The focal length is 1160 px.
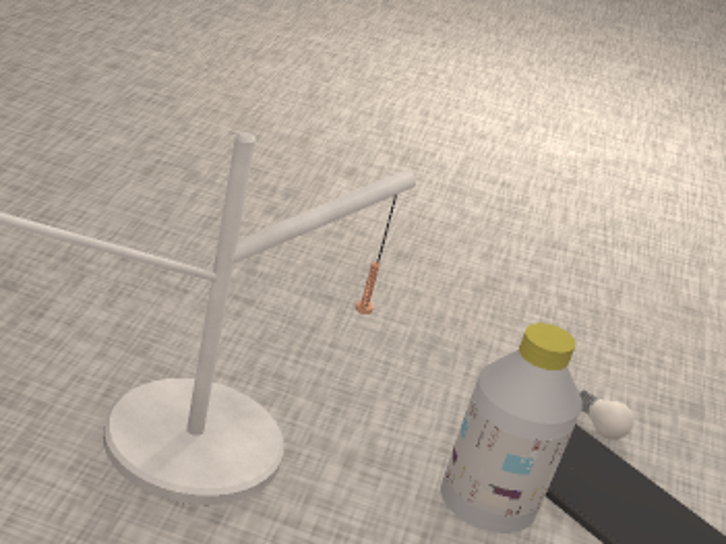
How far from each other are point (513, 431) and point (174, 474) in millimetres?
205

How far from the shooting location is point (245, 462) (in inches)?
28.18

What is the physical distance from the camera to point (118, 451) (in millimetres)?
698

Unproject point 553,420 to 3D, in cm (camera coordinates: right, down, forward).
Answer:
(11.1, 8.8, 69.2)

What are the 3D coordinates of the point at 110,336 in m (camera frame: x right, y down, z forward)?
(-0.182, 0.045, 0.824)

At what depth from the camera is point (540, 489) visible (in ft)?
2.378

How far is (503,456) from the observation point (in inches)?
27.73

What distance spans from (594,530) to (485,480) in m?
0.087

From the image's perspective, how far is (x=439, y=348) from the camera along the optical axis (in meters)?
0.904

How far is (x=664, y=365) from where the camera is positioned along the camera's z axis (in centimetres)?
95.4

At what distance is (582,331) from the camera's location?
97.2cm

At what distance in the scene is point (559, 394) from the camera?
0.695m

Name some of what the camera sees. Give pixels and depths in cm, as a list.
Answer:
- bulb [607, 416]: 83.5 cm
- bottle [513, 433]: 69.5 cm
- phone [640, 520]: 76.4 cm
